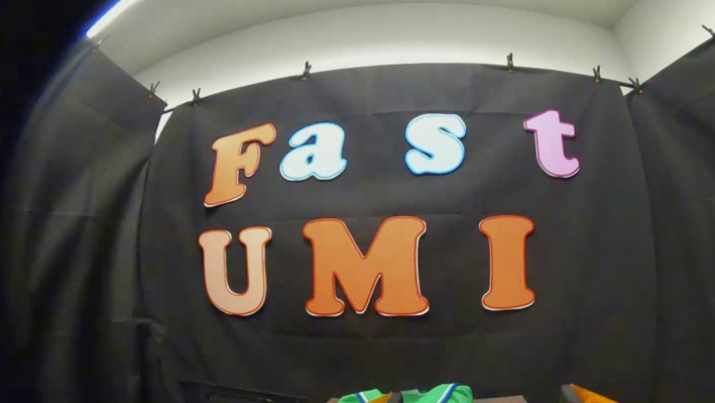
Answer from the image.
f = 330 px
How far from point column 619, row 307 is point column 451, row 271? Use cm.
~61.4 cm.
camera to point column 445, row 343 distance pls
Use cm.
~88.4 cm.
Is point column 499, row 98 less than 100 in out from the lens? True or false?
True.
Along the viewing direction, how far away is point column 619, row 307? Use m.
~0.762 m.
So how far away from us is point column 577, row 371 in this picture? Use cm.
~74.2 cm.
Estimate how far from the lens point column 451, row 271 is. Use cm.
~94.0 cm.
